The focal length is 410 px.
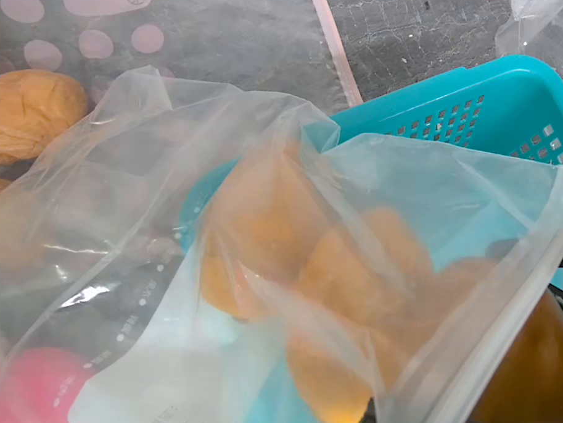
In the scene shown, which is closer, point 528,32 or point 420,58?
point 528,32

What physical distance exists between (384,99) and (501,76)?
8.4 centimetres

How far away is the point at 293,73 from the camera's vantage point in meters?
0.378

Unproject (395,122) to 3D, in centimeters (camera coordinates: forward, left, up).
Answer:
(25.5, -7.4, 5.4)

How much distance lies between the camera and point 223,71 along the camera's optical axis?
15.21 inches

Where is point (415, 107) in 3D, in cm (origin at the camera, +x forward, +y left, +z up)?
(24.9, -8.5, 6.2)

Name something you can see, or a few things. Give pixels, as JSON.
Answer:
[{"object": "clear zipper bag", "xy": [124, 293]}]

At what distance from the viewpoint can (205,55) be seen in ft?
1.283

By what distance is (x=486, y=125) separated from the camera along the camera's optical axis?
11.49 inches

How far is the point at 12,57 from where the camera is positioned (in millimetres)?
403

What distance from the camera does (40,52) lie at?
40.4 cm

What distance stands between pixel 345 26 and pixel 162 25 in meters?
0.160

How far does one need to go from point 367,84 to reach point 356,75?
0.013 m

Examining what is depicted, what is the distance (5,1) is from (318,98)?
0.858 feet

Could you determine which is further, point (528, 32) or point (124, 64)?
point (124, 64)

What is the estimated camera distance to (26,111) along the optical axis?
1.158ft

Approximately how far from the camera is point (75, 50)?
40.3 cm
